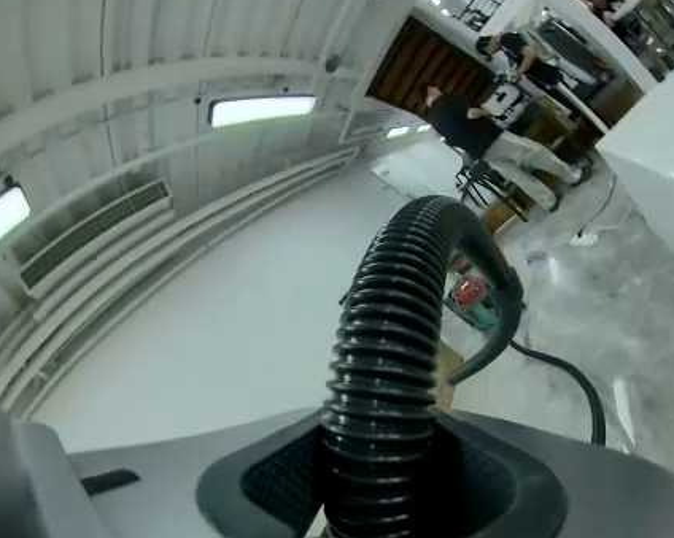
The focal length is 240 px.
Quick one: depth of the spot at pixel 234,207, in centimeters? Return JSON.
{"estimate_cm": 253.0}

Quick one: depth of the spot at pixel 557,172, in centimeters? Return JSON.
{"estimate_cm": 155.3}

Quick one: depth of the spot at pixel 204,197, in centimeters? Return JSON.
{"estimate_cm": 249.5}

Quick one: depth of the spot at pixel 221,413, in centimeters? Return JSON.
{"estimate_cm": 169.9}

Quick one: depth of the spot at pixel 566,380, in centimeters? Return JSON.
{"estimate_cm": 71.1}

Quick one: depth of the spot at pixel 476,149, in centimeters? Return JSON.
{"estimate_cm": 184.2}

